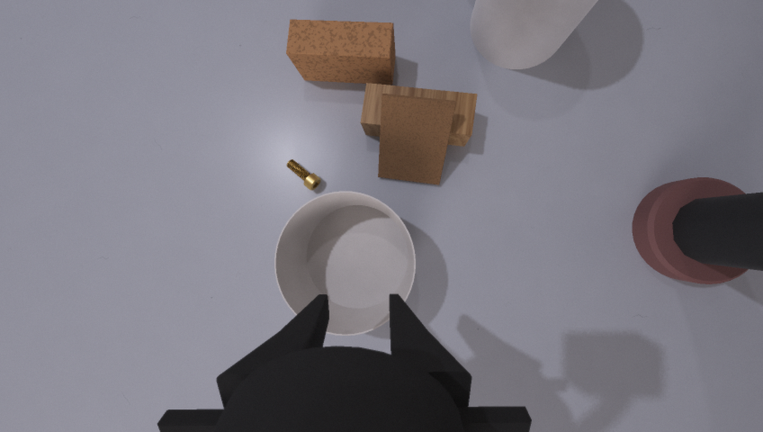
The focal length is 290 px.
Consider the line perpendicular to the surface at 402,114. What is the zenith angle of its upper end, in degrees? 42
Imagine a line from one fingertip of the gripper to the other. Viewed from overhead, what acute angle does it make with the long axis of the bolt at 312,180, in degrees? 40
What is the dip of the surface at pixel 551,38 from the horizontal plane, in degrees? 90
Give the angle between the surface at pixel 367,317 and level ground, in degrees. 85
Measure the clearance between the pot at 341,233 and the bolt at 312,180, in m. 0.027
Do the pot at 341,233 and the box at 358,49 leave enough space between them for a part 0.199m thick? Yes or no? no
